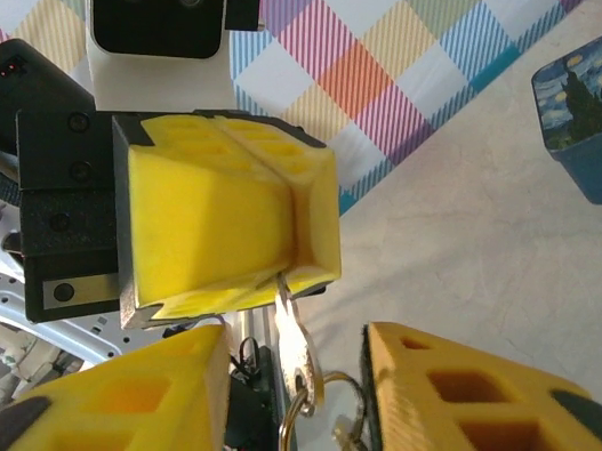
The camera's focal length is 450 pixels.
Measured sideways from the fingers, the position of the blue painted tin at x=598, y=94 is 25 centimeters to the right.
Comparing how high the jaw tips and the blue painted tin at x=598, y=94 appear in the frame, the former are lower.
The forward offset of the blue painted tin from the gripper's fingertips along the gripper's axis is 29 centimeters.
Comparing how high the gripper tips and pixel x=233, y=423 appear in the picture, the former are higher.
